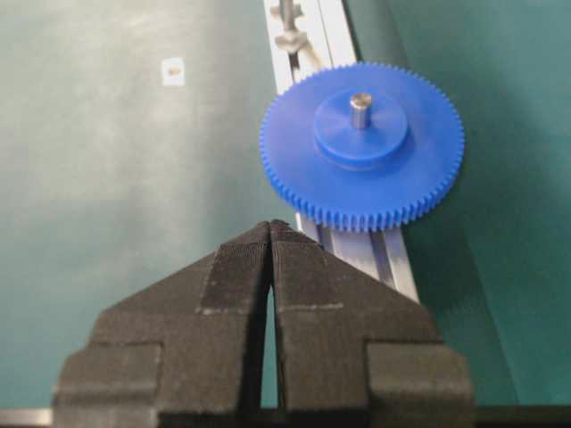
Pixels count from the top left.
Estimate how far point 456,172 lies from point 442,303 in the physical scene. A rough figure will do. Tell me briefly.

Best guess: 0.08 meters.

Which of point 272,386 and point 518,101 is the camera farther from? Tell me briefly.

Point 518,101 is the farther one.

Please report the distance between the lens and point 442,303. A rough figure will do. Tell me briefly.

Depth: 0.33 meters.

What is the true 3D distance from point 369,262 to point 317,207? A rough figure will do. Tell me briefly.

I get 0.05 meters.

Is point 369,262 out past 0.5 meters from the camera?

no

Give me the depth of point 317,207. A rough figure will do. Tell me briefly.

Roughly 0.32 meters.

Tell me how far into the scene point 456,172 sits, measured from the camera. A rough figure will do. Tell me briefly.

It's 0.32 meters away.

